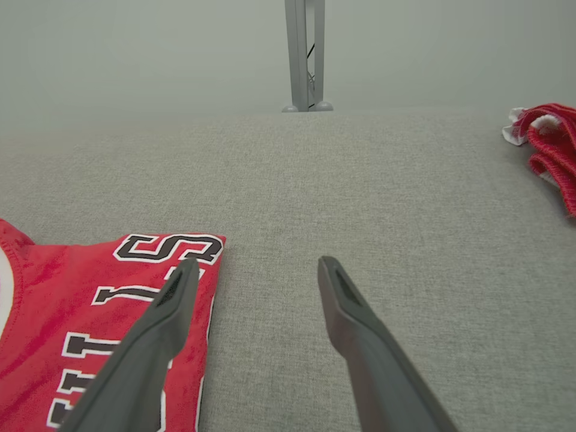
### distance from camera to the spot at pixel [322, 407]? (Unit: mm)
The camera sees the spot at pixel [322, 407] at a depth of 147 mm.

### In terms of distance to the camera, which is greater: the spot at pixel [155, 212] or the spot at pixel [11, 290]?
As for the spot at pixel [155, 212] and the spot at pixel [11, 290], the farther away is the spot at pixel [155, 212].

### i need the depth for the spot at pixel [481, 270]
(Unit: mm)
The spot at pixel [481, 270] appears at a camera distance of 200 mm.

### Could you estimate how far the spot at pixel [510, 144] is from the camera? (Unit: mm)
From the lens, the spot at pixel [510, 144] is about 299 mm away.

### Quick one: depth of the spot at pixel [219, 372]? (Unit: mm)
The distance from the camera to the spot at pixel [219, 372] is 159 mm.

